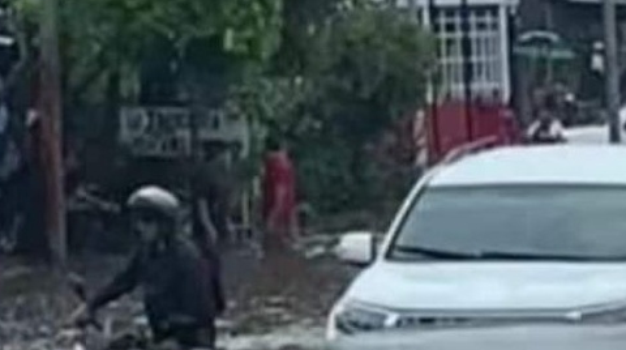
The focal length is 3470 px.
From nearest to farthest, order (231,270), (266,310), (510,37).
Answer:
(266,310)
(231,270)
(510,37)

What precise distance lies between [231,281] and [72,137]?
713 cm

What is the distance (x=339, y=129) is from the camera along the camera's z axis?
42989 millimetres

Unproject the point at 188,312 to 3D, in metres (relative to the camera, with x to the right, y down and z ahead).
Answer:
(-0.65, 0.72, 18.19)

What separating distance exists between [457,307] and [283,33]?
2216 centimetres

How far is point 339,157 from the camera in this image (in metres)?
43.5

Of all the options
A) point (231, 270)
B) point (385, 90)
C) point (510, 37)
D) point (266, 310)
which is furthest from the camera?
point (510, 37)

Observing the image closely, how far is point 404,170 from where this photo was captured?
46027 mm

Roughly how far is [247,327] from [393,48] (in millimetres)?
18073

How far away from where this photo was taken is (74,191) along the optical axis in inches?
1474

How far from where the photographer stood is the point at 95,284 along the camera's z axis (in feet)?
103

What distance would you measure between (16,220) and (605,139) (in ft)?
48.2

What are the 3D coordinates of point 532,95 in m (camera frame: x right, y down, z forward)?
(3.87, -1.39, 61.30)

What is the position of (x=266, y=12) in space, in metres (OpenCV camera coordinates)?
(-0.49, -1.70, 36.40)

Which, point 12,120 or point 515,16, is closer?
point 12,120

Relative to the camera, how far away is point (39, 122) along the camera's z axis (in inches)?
1384

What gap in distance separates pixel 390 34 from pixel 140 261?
2423 centimetres

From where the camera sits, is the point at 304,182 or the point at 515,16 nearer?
the point at 304,182

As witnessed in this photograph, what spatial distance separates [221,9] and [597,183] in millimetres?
17408

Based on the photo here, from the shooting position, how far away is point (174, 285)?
17970mm

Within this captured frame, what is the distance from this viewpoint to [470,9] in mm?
58524

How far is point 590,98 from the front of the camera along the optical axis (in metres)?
72.7

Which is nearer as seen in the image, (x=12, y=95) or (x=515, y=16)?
(x=12, y=95)
